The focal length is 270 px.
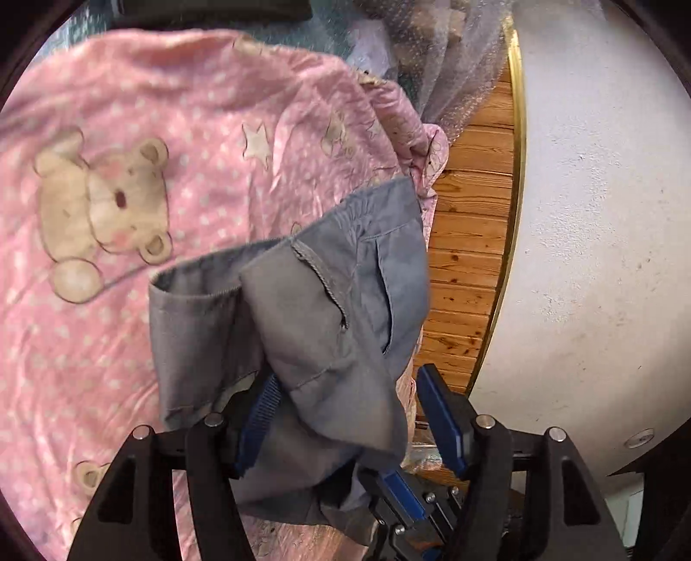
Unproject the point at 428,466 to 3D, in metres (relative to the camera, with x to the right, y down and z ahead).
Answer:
(0.463, 0.962, 1.224)

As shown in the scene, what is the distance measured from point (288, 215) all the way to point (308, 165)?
43 millimetres

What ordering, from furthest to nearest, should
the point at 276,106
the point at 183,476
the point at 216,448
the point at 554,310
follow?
the point at 554,310
the point at 276,106
the point at 183,476
the point at 216,448

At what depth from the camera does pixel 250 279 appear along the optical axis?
0.091 metres

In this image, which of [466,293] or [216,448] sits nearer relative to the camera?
[216,448]

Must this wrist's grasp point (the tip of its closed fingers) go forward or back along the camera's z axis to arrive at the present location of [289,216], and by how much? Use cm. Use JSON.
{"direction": "forward", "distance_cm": 2.6}

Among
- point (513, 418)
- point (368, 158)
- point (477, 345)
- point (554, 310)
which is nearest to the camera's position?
point (368, 158)

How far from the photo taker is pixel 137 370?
0.254ft

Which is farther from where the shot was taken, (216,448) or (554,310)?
(554,310)

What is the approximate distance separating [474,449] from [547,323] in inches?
27.43

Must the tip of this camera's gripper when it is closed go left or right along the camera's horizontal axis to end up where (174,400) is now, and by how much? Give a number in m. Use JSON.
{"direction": "left", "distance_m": 0.069}

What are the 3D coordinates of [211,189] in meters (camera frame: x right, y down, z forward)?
(-0.059, -0.047, 0.100)

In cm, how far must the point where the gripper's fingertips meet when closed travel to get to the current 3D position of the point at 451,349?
70.0

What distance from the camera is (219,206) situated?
106 millimetres

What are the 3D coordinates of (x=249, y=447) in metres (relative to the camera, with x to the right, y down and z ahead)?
(-0.032, 0.049, 0.072)

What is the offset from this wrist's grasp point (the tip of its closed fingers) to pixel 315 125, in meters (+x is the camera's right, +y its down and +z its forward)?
(-0.021, -0.154, 0.026)

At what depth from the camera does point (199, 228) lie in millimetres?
99

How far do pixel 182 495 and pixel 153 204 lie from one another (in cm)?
14.0

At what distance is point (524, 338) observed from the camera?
61.6 cm

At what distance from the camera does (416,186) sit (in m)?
0.426

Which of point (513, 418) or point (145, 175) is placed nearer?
point (145, 175)

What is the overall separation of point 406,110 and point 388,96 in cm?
3.7

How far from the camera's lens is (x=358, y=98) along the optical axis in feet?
0.634

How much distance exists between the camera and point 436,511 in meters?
0.118

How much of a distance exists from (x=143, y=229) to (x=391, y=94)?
0.302m

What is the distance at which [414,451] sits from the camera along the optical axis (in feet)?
3.905

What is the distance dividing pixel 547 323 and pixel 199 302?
0.755 meters
